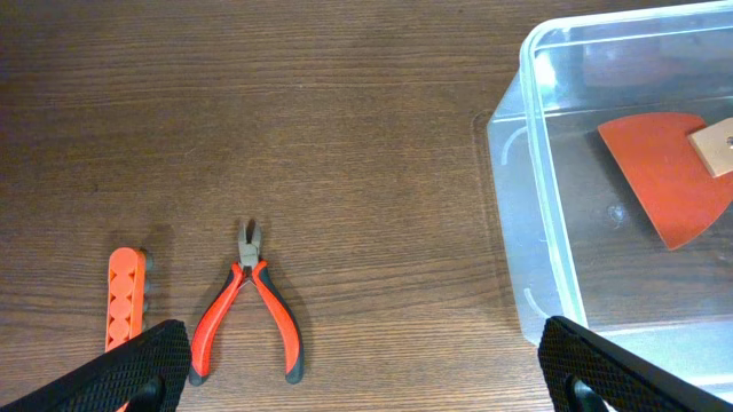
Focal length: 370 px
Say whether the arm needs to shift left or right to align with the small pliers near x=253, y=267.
left

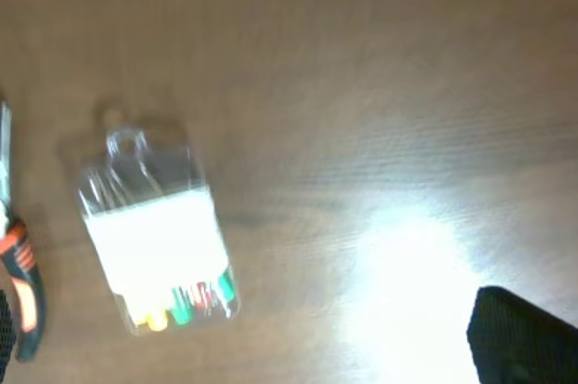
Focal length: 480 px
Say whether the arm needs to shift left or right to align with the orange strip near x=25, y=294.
left

